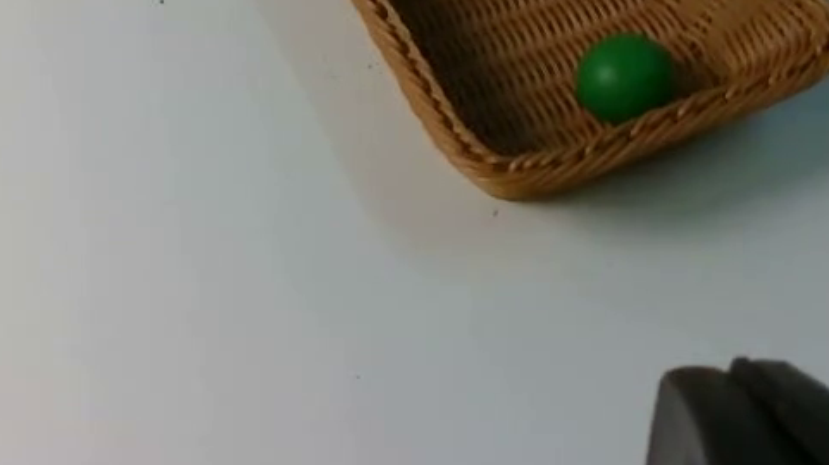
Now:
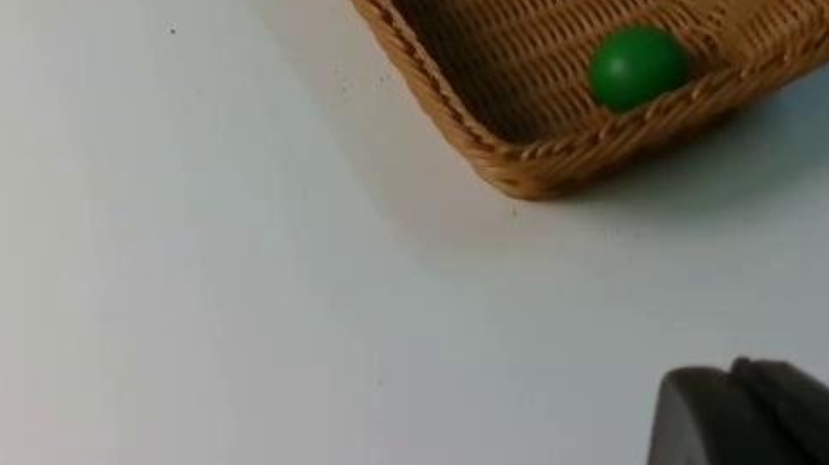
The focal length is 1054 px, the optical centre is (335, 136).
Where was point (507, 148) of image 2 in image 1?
[495, 159]
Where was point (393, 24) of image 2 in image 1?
[388, 20]
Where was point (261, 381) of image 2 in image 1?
[241, 371]
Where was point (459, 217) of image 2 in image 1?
[441, 215]
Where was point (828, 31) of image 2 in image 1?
[813, 56]
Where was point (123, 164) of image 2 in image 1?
[109, 140]
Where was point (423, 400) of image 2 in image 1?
[398, 398]
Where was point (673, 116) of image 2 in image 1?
[658, 133]
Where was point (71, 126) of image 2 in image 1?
[56, 97]
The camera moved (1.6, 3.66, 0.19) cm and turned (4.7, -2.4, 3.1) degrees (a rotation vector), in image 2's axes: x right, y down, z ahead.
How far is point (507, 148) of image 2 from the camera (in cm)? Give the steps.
Same point in image 1: (495, 159)
Lens distortion: small
Without the rotation = (495, 159) rotated by (-4.7, 2.4, -3.1) degrees = (545, 236)
Shift in y = 236 - 148 = 88 px
Pixels from centre = 236 - 136 = 100 px
Depth = (focal length × move down - pixels from centre × move ahead) / shift = (1054 × 3.66 - 100 × 0.19) / 88 = (3857.64 - 19) / 88 = 3838.64 / 88 = 43.6 cm
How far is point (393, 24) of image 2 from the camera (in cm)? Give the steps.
Same point in image 1: (388, 20)
Lens distortion: small
Without the rotation = (388, 20) rotated by (-4.7, 2.4, -3.1) degrees = (428, 103)
Shift in y = 103 - 24 = 79 px
Pixels from centre = 103 - 136 = -33 px
Depth = (focal length × move down - pixels from centre × move ahead) / shift = (1054 × 3.66 - (-33) × 0.19) / 79 = (3857.64 - (-6.27)) / 79 = 3863.91 / 79 = 48.9 cm
